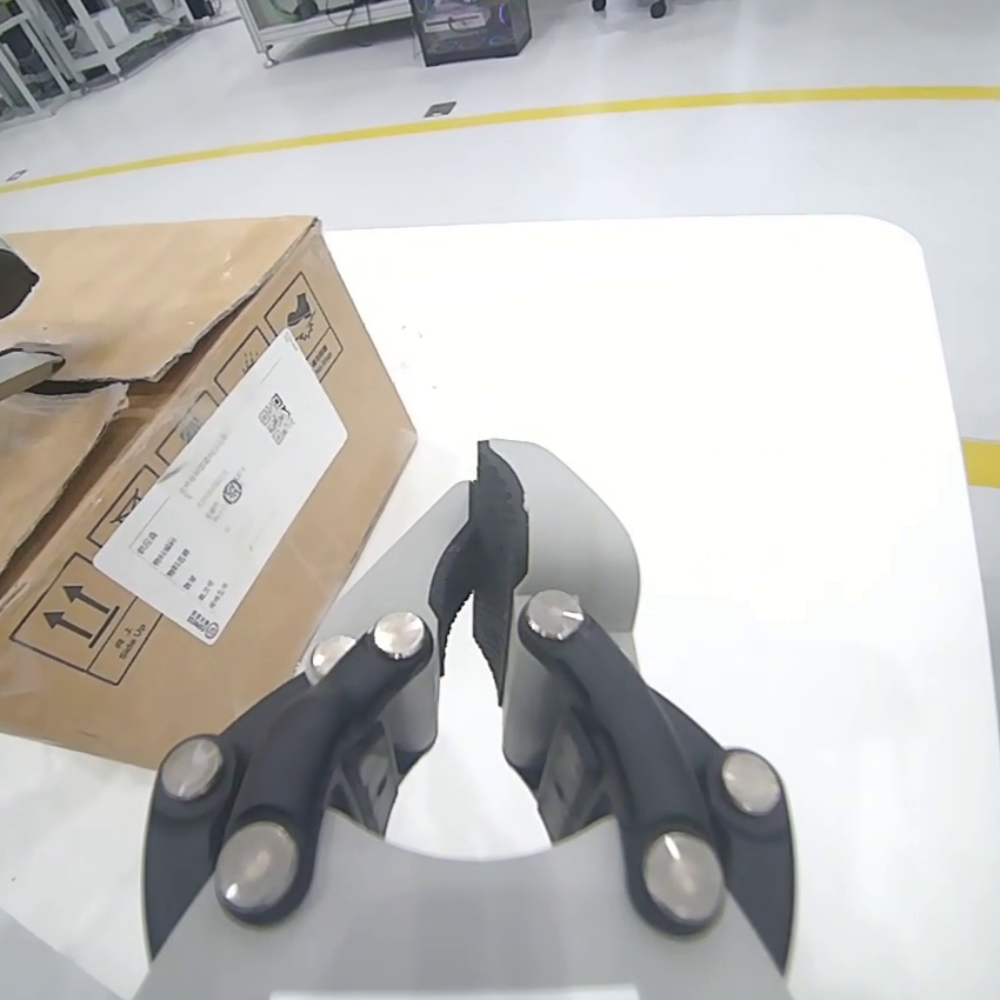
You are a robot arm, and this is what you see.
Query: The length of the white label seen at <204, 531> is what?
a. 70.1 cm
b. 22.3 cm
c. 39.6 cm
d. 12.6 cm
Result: d. 12.6 cm
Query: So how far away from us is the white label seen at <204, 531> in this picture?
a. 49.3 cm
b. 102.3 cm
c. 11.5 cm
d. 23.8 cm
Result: d. 23.8 cm
